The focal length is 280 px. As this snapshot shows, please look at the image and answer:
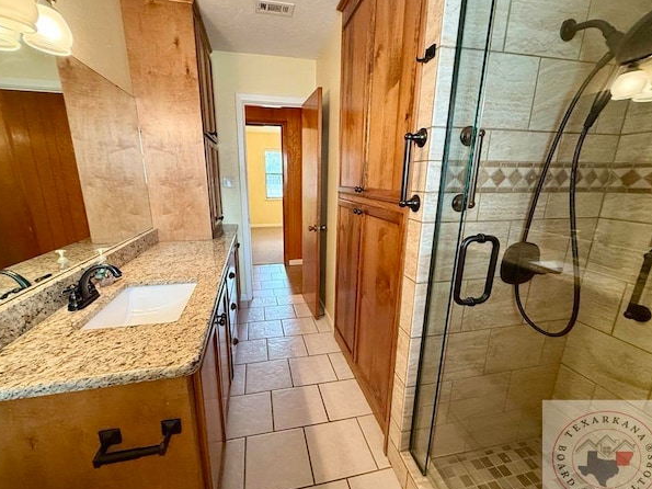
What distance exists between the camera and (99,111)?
148 cm

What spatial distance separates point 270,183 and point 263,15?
5498 millimetres

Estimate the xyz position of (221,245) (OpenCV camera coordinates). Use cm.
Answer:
(-78, 1, 208)

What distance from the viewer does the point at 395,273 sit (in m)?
1.36

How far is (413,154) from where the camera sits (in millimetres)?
1157

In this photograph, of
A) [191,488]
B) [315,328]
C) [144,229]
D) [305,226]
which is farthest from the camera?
[305,226]

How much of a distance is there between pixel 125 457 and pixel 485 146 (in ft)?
5.13

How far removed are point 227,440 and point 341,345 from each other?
1.07 meters

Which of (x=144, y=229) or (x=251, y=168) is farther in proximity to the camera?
(x=251, y=168)

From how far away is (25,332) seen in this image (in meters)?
0.85

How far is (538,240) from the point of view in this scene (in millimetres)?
1299

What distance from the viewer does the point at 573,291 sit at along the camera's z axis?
135 centimetres

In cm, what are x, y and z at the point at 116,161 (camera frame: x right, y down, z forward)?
(-126, -49, 165)

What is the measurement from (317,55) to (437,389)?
297 cm

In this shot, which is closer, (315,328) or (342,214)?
(342,214)

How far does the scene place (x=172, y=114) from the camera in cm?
202

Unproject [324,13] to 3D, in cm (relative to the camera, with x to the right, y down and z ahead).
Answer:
(-1, -166, 205)

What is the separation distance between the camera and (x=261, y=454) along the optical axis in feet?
4.67

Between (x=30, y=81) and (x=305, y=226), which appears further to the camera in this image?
(x=305, y=226)

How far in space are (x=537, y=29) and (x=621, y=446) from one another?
5.64 feet

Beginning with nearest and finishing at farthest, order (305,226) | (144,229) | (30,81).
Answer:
(30,81), (144,229), (305,226)

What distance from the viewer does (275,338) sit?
2456 mm

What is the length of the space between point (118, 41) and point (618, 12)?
253cm
